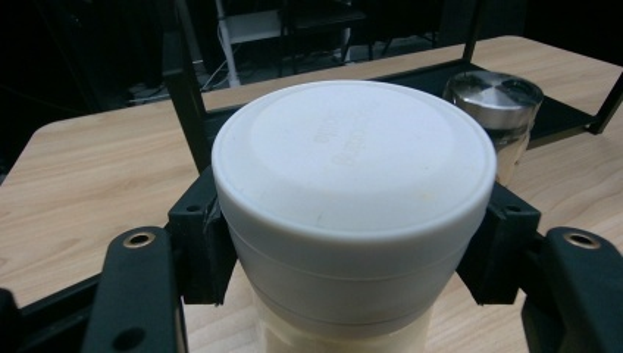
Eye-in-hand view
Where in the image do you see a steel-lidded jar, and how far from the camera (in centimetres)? (498, 111), 18.1 cm
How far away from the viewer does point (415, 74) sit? 44.6 cm
